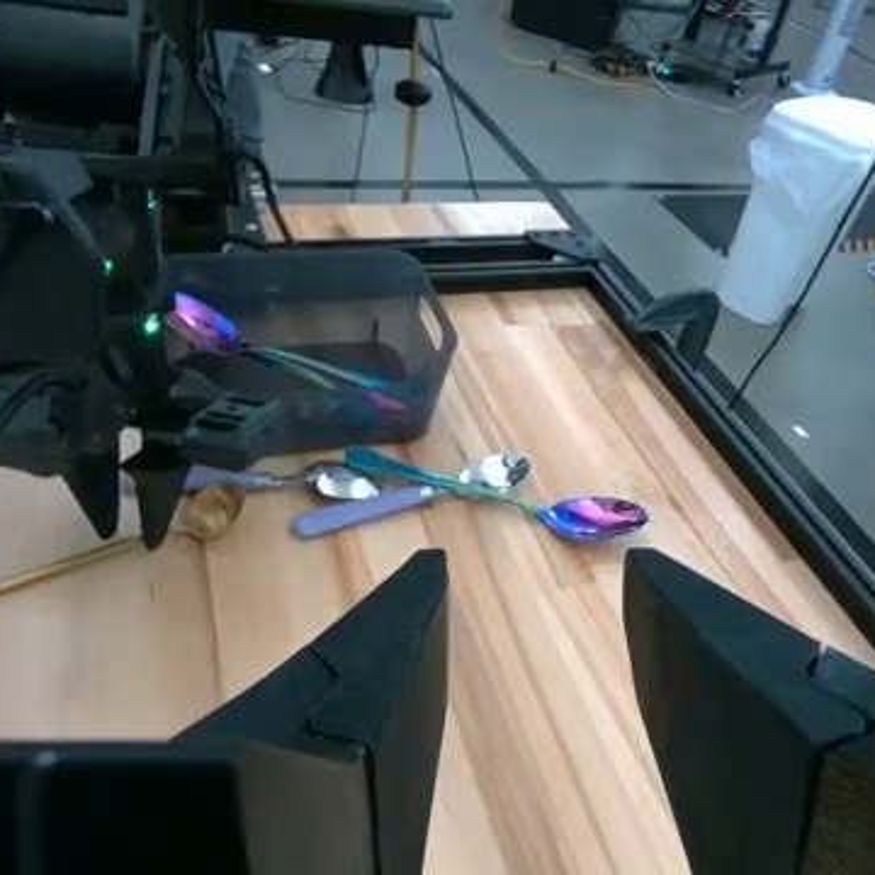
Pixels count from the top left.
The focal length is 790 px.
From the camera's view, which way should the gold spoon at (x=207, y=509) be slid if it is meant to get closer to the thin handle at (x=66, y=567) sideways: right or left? left
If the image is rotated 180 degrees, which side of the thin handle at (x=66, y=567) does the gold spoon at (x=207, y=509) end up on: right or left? left
